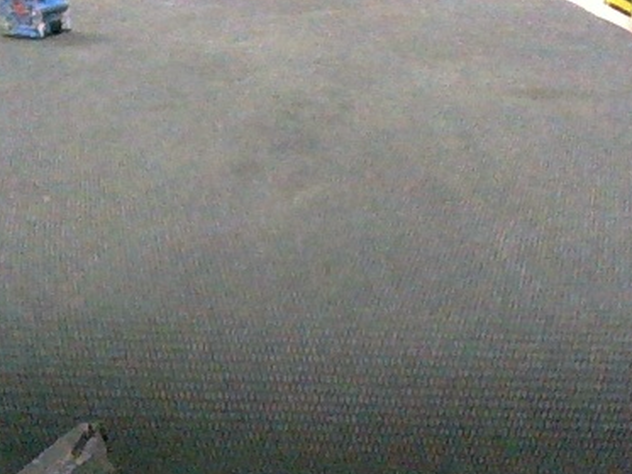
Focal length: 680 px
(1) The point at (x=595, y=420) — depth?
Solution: 6.9 in or so.
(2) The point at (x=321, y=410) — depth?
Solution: 6.9 in or so.
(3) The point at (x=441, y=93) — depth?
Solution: 14.0 in or so.
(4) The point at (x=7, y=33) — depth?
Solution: 18.0 in or so.
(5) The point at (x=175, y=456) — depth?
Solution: 7.0 in or so.
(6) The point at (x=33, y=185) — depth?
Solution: 9.7 in or so.
